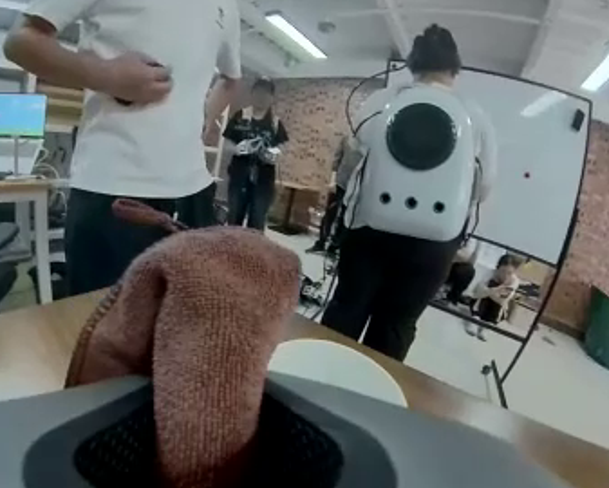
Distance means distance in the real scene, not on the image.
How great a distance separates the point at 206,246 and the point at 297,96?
4840 mm

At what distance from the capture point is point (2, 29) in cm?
93.0

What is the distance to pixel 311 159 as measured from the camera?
14.204ft

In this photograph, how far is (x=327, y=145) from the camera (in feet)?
13.71

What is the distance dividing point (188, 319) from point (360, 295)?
44.87 inches

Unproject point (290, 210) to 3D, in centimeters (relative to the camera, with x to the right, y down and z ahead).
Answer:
(-21.9, -53.5, 441.7)

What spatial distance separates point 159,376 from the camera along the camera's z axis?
71 mm

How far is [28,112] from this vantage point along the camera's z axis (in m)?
0.82

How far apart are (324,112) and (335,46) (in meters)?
1.02

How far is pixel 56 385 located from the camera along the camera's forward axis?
0.535 feet

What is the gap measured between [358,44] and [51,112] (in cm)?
388.5

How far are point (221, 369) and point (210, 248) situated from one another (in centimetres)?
3.8

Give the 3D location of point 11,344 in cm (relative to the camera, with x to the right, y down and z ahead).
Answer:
(-29.1, 11.3, 16.8)

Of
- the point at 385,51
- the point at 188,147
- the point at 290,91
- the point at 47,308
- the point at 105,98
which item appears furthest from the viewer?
the point at 290,91

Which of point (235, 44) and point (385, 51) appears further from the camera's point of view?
point (385, 51)

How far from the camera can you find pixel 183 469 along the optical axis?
0.219 feet

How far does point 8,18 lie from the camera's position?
832 millimetres

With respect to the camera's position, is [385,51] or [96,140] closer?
[96,140]

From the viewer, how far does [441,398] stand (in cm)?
32.5

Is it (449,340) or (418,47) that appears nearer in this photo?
(418,47)

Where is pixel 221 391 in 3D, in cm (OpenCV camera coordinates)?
(-2.2, 4.4, 7.3)

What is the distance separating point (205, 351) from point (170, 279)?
0.02 metres

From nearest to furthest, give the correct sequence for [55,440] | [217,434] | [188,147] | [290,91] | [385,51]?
[55,440]
[217,434]
[188,147]
[385,51]
[290,91]
